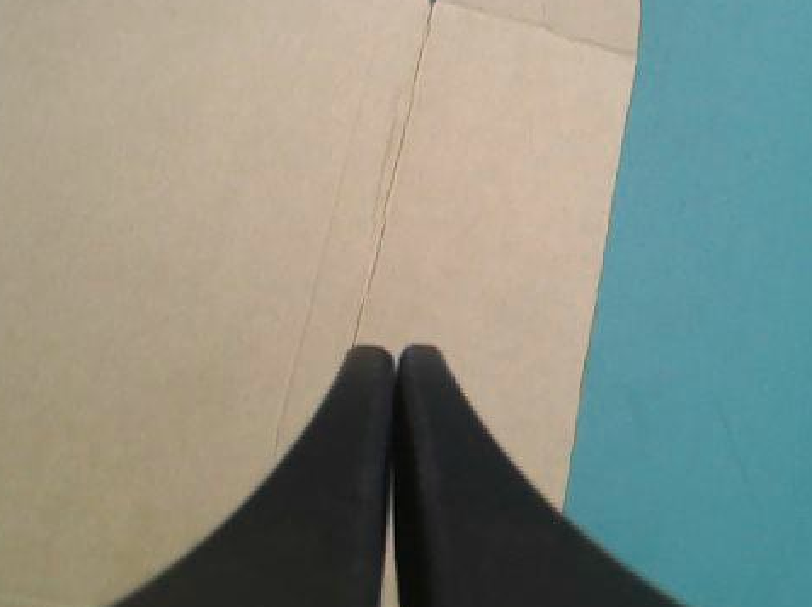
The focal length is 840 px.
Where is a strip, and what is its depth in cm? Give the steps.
Pixel: (523, 157)
Endpoints: (403, 144), (615, 179)
Apparent span = √((615 - 403)² + (179 - 144)²) = 215 px
Actual span ≈ 9.9 cm
Distance = focal length · actual span / apparent span = 840 · 9.9 / 215 = 38.7 cm
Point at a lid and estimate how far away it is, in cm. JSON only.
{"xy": [184, 157], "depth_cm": 34.9}
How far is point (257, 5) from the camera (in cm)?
36.9
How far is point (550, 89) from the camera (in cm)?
38.7
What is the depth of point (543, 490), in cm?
34.6
